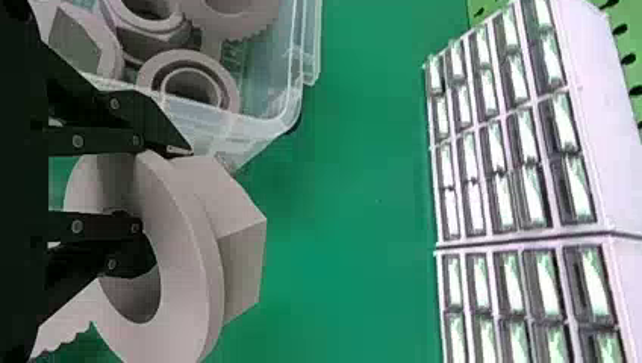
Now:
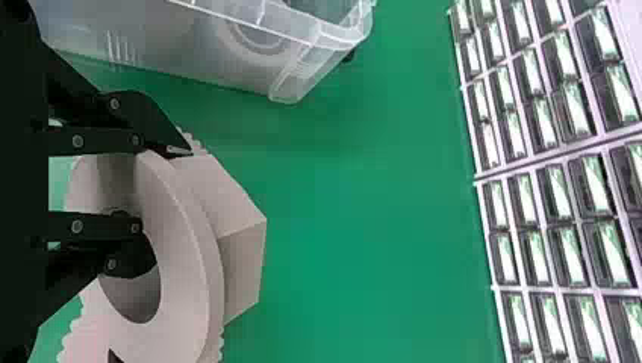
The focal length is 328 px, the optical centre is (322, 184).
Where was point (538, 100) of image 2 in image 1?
[499, 177]
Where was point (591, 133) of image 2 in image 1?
[547, 224]
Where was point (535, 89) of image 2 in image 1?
[497, 165]
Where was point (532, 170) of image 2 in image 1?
[489, 251]
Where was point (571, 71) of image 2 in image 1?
[531, 154]
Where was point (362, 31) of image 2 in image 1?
[286, 120]
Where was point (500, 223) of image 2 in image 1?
[455, 301]
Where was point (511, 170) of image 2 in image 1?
[469, 246]
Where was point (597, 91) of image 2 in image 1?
[555, 179]
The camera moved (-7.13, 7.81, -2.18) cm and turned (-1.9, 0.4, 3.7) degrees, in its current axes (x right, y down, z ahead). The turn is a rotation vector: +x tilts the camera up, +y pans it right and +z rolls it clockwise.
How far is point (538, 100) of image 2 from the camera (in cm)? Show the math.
Match in image 1: (499, 177)
Lens distortion: small
Without the rotation = (499, 177) rotated by (1.9, -0.4, -3.7) degrees = (495, 155)
Parallax in y = 155 - 100 = 55 px
Pixels from centre = 155 - 184 = -29 px
Depth = (focal length * move down - pixels from centre * move ahead) / parallax = (328 * 7.81 - (-29) * (-2.18)) / 55 = (2561.68 - 63.22) / 55 = 2498.46 / 55 = 45.4 cm
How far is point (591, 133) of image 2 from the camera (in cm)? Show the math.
Match in image 1: (547, 224)
Lens distortion: small
Without the rotation = (547, 224) rotated by (1.9, -0.4, -3.7) degrees = (545, 198)
Parallax in y = 198 - 133 = 65 px
Pixels from centre = 198 - 184 = 14 px
Depth = (focal length * move down - pixels from centre * move ahead) / parallax = (328 * 7.81 - 14 * (-2.18)) / 65 = (2561.68 - (-30.52)) / 65 = 2592.2 / 65 = 39.9 cm
